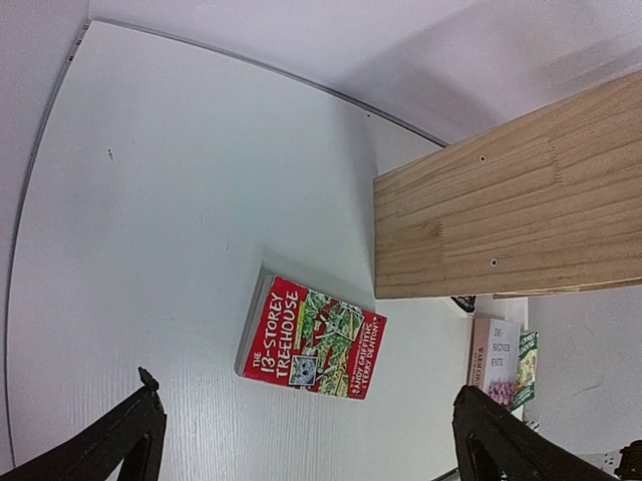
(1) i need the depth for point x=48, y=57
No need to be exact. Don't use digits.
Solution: Two hundred sixty-one millimetres
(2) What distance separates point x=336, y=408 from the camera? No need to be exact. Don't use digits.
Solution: Four hundred forty-six millimetres
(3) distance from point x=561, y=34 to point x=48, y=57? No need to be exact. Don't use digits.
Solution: Six hundred eighty-one millimetres
